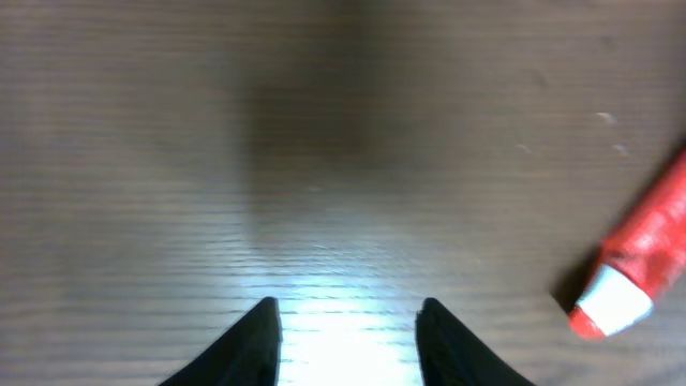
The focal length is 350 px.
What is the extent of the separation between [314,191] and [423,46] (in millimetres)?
82

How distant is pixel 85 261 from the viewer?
0.499 ft

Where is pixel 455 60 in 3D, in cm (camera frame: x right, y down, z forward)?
(5.0, -6.1, 16.0)

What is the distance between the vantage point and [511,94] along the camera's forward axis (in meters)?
0.16

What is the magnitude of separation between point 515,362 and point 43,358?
0.22 meters

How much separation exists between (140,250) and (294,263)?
6.8 centimetres

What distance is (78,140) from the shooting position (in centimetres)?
14.7

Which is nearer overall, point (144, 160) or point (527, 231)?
point (144, 160)

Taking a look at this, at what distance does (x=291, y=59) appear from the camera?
15.3cm

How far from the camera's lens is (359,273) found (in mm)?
165

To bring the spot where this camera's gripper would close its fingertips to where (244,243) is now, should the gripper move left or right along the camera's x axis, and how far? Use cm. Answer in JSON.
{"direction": "left", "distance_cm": 4.5}

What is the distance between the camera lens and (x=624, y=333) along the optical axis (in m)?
0.18

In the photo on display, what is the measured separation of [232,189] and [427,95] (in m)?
0.10

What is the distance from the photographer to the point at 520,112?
16.5cm

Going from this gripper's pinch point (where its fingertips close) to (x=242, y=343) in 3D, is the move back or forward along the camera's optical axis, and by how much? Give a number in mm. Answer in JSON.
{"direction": "back", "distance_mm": 28}

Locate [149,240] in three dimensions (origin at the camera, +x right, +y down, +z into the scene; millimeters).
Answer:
(-87, 21, 154)

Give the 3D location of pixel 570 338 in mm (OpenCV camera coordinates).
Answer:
(117, 75, 179)

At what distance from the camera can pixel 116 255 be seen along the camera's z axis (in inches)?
6.03

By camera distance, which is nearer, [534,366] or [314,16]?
[314,16]

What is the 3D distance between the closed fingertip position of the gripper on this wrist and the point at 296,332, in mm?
80

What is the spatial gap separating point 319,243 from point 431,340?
91 mm

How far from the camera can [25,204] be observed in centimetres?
14.7

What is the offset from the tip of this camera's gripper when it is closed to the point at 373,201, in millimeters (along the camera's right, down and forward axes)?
(14, -30, 67)

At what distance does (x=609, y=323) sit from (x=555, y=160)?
8.3 cm

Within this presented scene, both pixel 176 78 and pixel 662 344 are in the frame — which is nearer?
pixel 176 78
